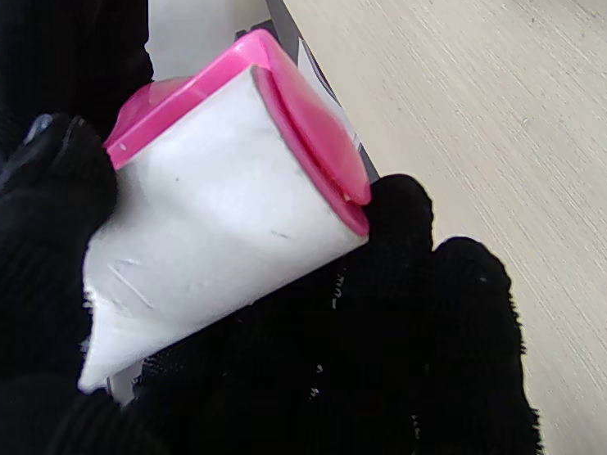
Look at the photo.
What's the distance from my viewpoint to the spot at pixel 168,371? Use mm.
112

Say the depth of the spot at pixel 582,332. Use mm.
306

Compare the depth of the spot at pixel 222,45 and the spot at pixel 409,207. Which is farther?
spot at pixel 222,45

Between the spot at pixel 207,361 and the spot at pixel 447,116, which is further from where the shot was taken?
spot at pixel 447,116

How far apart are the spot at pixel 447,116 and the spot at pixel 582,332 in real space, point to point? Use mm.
165

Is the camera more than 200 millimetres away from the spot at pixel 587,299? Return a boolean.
true

